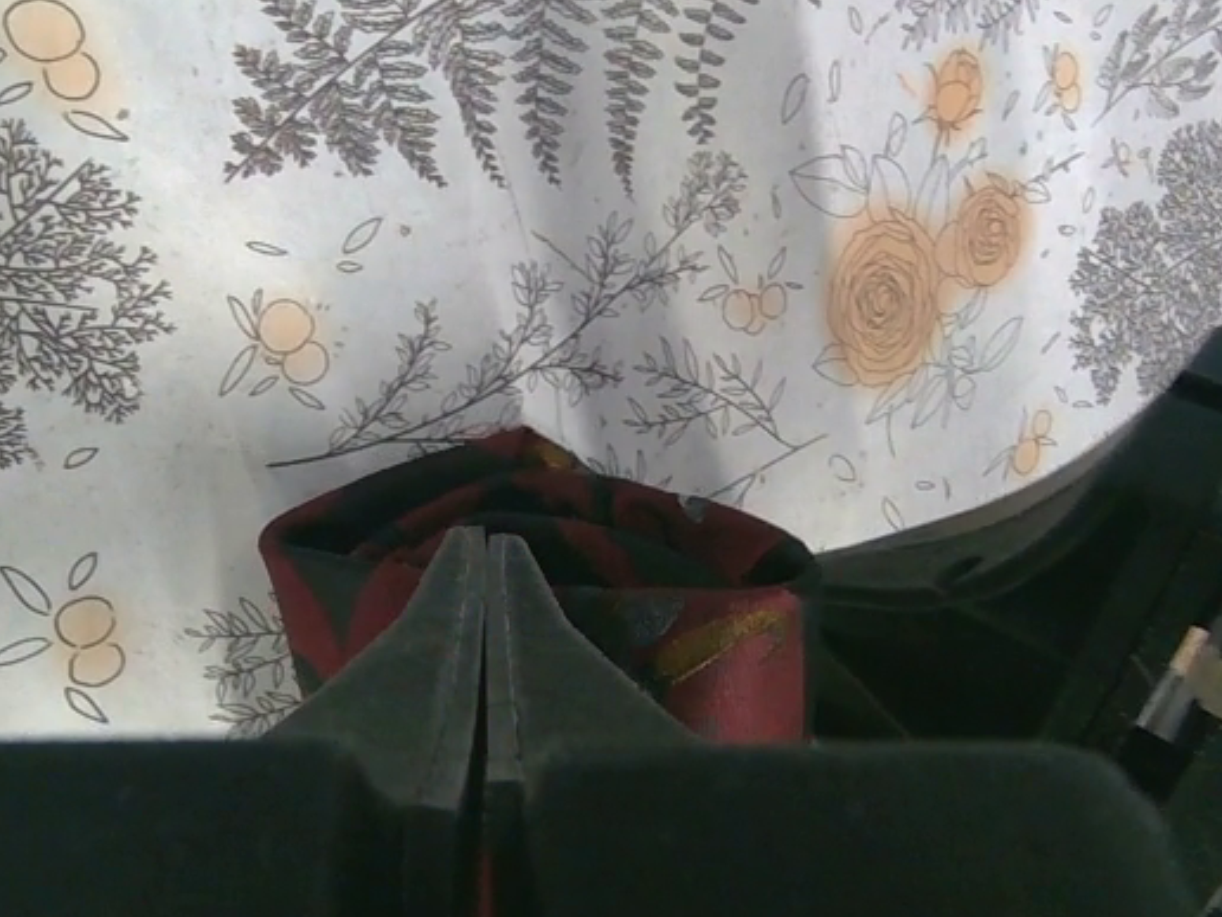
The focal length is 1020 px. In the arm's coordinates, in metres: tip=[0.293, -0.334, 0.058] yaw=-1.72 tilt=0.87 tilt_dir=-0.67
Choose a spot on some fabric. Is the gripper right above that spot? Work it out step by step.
Fabric: at (100, 186)
Spot straight below the gripper: (382, 499)
Error right in the picture ≈ -0.044 m
Error up in the picture ≈ 0.054 m
Picture right, in the arm's axes = (cos(yaw), sin(yaw)) = (cos(-1.72), sin(-1.72)) = (-0.149, -0.989)
Picture up, in the arm's axes = (-sin(yaw), cos(yaw)) = (0.989, -0.149)
Move = error right × picture right + error up × picture up = -0.044 × (-0.149, -0.989) + 0.054 × (0.989, -0.149) = (0.060, 0.035) m
Goal = tip + move = (0.293, -0.334) + (0.060, 0.035) = (0.353, -0.299) m
Length of the move = √(0.060² + 0.035²) = 0.069 m
Lined up (within 0.02 m)? 0.069 ≥ 0.02, so no
